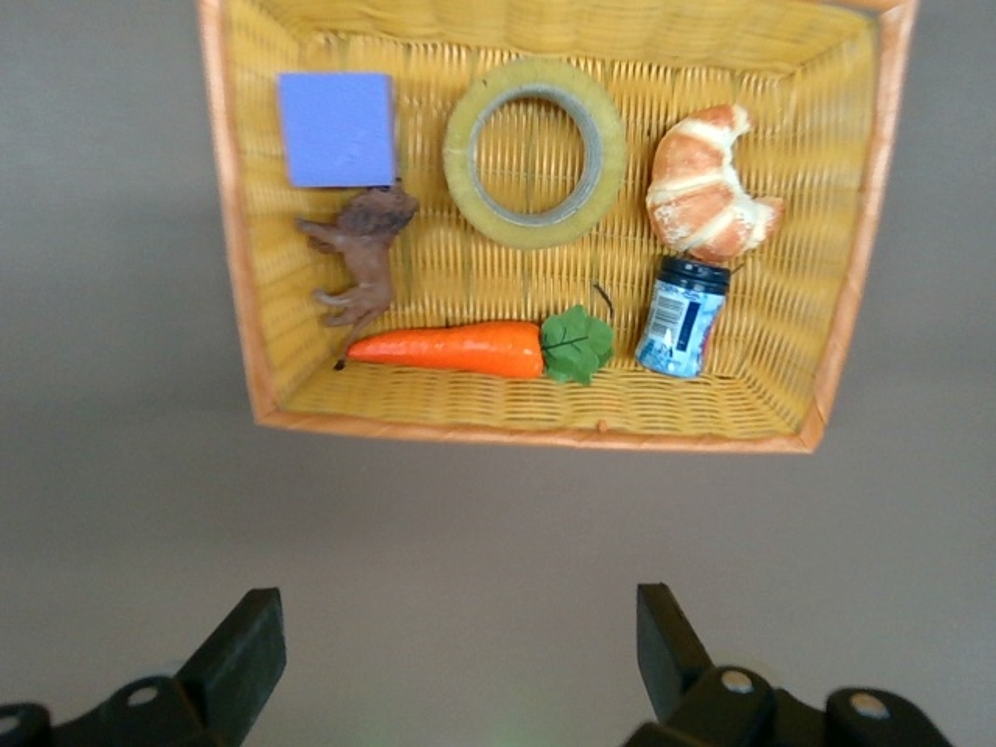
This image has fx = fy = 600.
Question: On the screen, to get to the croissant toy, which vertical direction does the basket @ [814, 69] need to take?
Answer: down

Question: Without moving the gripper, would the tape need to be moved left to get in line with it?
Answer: yes

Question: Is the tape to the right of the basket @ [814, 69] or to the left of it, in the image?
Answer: left

